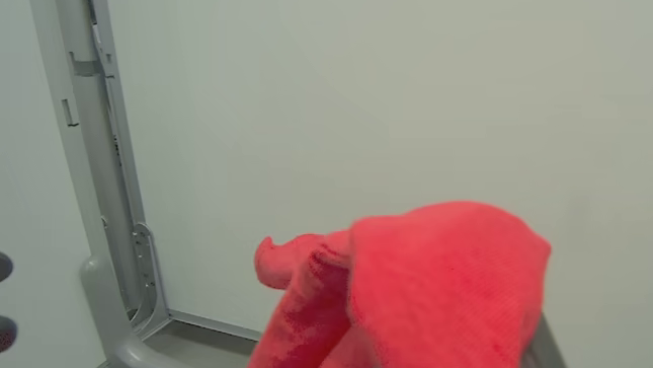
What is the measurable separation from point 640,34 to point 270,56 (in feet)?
1.358

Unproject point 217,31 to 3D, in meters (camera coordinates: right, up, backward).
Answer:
(-0.127, 0.184, -0.647)

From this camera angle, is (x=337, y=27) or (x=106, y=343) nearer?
(x=337, y=27)

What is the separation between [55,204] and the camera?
66.7 centimetres

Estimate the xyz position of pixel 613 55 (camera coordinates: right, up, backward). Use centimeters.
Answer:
(27.9, 12.9, -43.8)

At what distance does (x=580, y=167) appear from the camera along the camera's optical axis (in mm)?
489

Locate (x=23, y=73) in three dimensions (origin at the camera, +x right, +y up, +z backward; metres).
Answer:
(-0.317, 0.119, -0.614)

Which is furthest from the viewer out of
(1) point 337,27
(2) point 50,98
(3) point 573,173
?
(2) point 50,98

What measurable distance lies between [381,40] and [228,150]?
268 mm

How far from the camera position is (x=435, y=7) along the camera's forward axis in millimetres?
507

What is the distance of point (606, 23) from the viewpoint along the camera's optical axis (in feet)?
1.415

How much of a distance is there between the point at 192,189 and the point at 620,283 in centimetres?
58.3

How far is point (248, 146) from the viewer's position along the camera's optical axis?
68.8 cm

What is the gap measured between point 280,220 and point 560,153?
38.3 centimetres

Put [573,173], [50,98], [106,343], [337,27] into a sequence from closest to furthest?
[573,173]
[337,27]
[50,98]
[106,343]

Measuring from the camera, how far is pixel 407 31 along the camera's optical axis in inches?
20.94

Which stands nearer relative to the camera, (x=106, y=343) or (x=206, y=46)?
(x=206, y=46)

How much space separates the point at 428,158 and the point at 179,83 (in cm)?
34.5

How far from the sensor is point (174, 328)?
95.4cm

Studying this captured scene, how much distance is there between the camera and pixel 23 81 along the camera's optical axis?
616mm

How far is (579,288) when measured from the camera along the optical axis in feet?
1.754

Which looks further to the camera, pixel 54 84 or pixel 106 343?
pixel 106 343

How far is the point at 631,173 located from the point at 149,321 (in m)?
0.739
